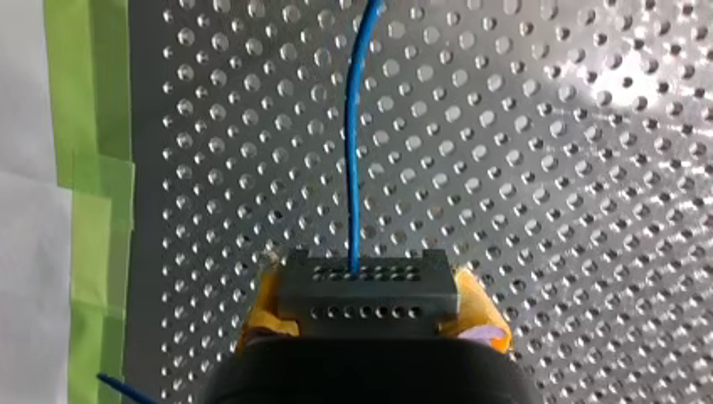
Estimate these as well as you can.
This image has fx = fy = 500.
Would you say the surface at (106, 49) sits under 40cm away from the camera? yes
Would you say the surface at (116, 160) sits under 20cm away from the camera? no
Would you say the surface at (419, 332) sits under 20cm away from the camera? yes
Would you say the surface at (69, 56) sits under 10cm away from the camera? no
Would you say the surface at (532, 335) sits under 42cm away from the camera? yes
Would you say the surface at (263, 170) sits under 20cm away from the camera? no
